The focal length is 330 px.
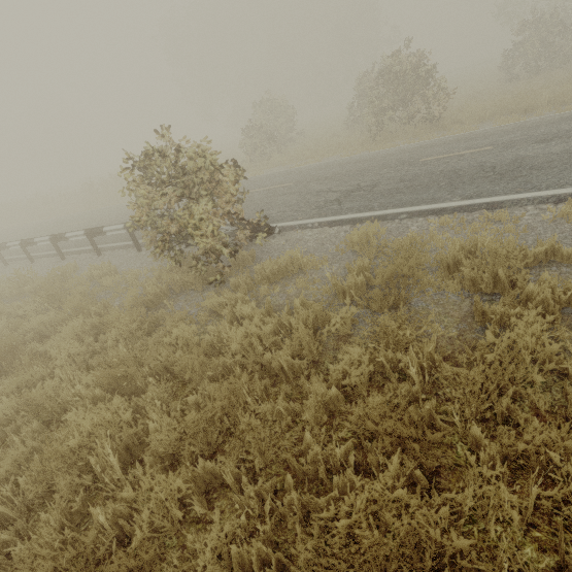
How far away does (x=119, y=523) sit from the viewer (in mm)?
2901

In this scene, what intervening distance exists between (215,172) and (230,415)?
16.0ft

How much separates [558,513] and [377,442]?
126 centimetres

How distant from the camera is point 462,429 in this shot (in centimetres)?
291

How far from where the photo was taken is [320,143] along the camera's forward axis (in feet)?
62.8

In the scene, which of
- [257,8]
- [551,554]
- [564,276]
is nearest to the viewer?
[551,554]

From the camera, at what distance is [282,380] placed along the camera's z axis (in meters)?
4.09

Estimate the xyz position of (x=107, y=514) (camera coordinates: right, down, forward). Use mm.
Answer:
(-1519, 1946, 2797)

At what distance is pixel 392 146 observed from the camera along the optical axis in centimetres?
1324

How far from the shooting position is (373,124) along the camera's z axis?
50.3ft

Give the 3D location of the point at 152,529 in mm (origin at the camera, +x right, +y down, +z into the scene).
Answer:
(-1131, 2048, 2783)

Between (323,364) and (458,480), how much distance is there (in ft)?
5.93

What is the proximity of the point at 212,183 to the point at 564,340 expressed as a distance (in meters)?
5.83

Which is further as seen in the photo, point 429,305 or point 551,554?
point 429,305

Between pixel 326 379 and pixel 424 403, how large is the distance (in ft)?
3.52

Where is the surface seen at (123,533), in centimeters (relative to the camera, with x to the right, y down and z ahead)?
(-144, 218, 290)

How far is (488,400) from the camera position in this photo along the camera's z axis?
302cm

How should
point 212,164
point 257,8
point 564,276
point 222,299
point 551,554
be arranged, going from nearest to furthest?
point 551,554, point 564,276, point 222,299, point 212,164, point 257,8

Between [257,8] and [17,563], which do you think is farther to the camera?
[257,8]

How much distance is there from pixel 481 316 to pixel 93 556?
175 inches

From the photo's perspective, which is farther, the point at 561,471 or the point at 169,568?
the point at 169,568

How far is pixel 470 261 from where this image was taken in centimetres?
445

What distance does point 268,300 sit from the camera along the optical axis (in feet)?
15.5
